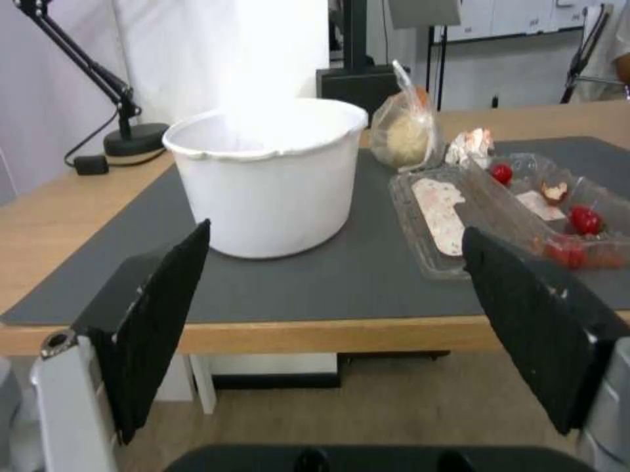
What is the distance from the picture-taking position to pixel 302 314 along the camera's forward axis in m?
0.267

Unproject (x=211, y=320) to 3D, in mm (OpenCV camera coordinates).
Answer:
(-86, 52, 265)

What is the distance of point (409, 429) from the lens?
107.3 cm

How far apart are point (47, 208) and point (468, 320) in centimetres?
57.8

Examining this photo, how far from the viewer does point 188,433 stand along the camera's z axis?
111.7 cm

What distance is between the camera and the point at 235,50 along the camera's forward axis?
824 mm

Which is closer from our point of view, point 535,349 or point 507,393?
point 535,349

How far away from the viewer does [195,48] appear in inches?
32.65

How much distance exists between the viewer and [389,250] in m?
0.330

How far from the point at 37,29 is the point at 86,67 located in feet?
1.001

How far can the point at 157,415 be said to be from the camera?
1.183 meters

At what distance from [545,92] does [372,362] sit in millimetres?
2906

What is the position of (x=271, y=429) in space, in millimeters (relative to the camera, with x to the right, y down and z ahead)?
(-152, 509, 1117)

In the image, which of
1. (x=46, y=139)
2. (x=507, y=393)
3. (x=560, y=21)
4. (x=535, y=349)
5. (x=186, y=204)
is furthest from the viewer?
(x=560, y=21)

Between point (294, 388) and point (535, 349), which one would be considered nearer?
point (535, 349)

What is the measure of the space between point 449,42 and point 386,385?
7.700ft

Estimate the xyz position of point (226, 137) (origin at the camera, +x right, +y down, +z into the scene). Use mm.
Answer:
(-121, -103, 436)

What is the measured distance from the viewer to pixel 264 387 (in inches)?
48.98

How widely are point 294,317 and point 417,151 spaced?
0.301 m

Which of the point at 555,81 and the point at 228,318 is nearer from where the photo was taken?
the point at 228,318

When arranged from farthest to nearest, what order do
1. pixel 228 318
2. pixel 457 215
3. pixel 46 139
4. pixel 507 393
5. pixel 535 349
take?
pixel 507 393 → pixel 46 139 → pixel 457 215 → pixel 228 318 → pixel 535 349

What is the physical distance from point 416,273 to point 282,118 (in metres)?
0.265

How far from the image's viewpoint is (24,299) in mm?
296
